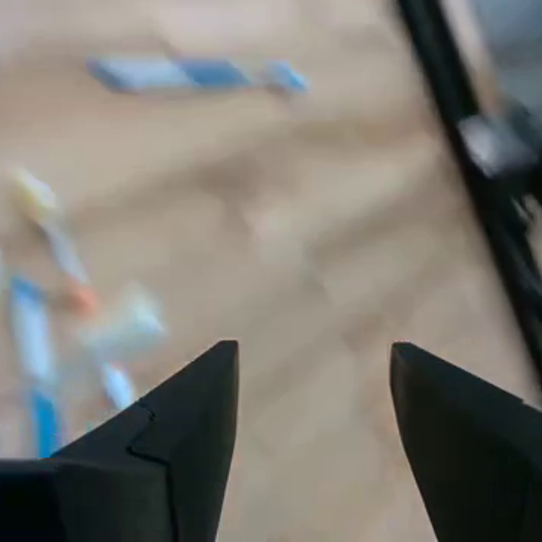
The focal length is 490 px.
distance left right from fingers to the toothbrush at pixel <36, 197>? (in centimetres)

Left by 15.0 centimetres.

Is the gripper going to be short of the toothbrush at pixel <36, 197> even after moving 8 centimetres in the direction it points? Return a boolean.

True

